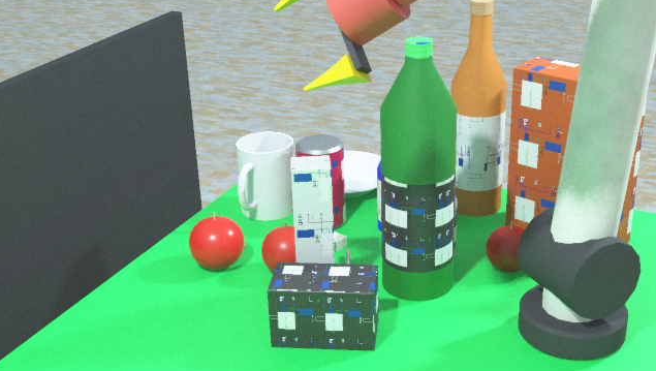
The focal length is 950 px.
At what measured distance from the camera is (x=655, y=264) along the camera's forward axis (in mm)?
1201

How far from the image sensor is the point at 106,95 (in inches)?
56.35

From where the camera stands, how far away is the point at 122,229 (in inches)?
59.72

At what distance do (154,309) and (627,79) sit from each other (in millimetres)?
607

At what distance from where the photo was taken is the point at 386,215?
1117 mm

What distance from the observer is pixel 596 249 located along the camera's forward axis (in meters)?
0.968

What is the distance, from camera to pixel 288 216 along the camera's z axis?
136.3 centimetres

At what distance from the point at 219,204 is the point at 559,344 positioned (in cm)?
58.8

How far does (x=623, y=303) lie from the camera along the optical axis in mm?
1013

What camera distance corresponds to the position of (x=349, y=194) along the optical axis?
1.387 metres

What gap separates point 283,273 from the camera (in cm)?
106.4

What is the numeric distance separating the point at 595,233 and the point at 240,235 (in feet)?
1.498

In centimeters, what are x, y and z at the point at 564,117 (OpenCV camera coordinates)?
(29.9, -8.6, 119.0)

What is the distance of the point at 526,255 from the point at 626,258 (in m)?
0.108

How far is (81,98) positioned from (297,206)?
18.24 inches

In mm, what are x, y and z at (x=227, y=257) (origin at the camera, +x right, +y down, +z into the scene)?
(-127, 92, 1202)

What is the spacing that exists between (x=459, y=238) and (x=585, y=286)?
31.9 cm

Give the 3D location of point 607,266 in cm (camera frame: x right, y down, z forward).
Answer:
(29.3, 8.4, 98.2)
